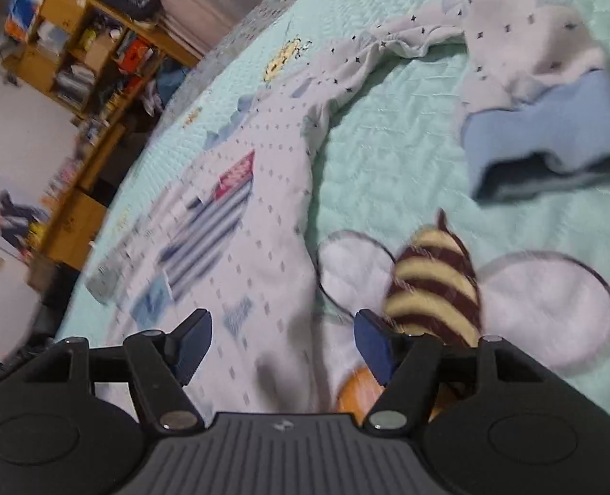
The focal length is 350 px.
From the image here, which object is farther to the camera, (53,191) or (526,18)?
(53,191)

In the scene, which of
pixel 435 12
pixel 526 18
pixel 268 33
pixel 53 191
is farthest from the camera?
pixel 53 191

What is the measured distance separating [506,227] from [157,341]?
0.120 m

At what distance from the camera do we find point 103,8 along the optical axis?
5.386 ft

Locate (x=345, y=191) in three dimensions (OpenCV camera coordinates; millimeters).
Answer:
(22, -31, 195)

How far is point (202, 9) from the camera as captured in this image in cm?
192.3

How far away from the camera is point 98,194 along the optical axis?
5.817 feet

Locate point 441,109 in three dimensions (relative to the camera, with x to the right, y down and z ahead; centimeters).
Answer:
(7.2, -7.1, 16.7)

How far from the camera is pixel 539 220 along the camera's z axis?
105mm

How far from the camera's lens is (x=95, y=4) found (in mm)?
1603

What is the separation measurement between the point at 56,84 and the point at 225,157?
272.0cm

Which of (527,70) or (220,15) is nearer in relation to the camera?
(527,70)

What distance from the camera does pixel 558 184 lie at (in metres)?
0.102

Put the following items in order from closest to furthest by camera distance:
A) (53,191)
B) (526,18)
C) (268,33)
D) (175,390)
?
(175,390) → (526,18) → (268,33) → (53,191)

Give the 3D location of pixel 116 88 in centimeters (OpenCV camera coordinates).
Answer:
(-138.4, -116.6, 217.8)

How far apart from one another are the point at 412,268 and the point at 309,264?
0.195ft

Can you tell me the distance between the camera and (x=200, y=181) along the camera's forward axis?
0.405m

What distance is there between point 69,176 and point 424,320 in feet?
8.528

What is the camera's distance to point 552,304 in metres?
0.091

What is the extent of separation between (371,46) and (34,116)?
2835 mm

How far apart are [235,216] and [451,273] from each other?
0.636ft

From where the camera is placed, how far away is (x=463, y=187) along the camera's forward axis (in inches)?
5.39
